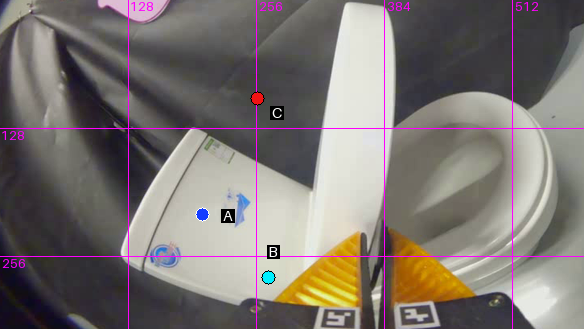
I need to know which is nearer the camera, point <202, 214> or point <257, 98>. Point <202, 214>
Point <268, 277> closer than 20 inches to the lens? Yes
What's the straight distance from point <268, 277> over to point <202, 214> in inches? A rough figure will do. 6 inches
